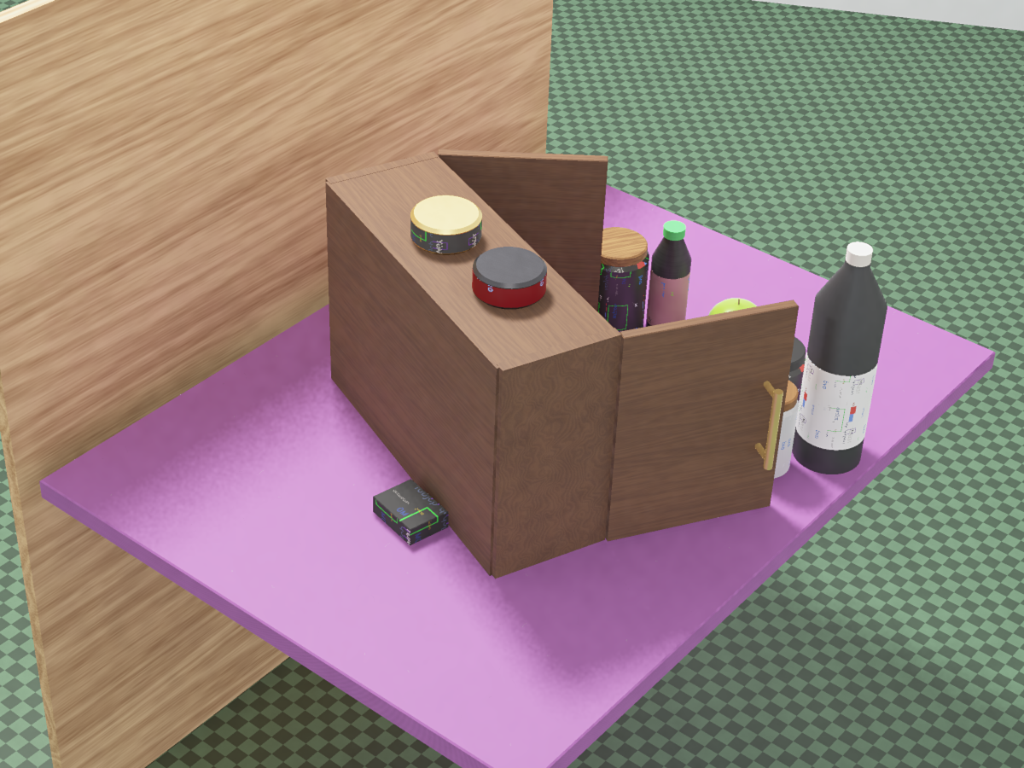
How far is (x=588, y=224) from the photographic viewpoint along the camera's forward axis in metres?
2.537

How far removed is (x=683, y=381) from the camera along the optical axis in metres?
2.237

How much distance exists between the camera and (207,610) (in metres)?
2.865

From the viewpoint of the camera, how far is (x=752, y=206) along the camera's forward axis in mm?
4246

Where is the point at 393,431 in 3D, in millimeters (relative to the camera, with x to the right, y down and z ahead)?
(-148, 59, 2444)

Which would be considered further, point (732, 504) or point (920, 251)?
point (920, 251)

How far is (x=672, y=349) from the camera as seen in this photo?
86.69 inches

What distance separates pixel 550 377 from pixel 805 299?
746mm

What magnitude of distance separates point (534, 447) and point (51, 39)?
2.323 feet

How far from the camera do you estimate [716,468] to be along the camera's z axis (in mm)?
2338

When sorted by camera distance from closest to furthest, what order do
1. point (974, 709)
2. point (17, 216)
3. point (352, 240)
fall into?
1. point (17, 216)
2. point (352, 240)
3. point (974, 709)

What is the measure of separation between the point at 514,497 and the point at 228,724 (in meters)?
0.947

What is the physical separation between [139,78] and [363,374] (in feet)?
1.527

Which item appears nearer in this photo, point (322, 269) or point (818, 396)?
point (818, 396)

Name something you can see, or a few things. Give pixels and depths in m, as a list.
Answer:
- bottle (669, 277): 2.635 m

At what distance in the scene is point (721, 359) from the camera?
2.237 meters

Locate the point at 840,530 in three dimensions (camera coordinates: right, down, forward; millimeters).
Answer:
(572, 254, 3385)

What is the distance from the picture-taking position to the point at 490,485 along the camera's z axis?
87.31 inches
